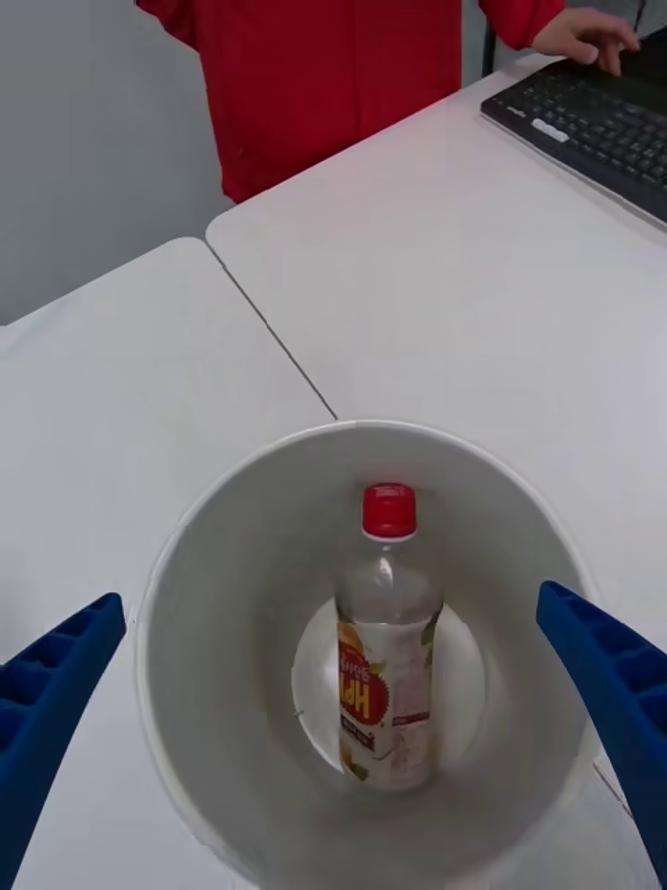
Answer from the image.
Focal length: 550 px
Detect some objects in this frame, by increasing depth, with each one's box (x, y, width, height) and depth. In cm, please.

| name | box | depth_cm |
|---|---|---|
| plastic bottle | [336, 484, 107, 307] | 30.9 |
| white bucket | [138, 421, 458, 469] | 33.1 |
| black keyboard | [482, 61, 185, 161] | 68.2 |

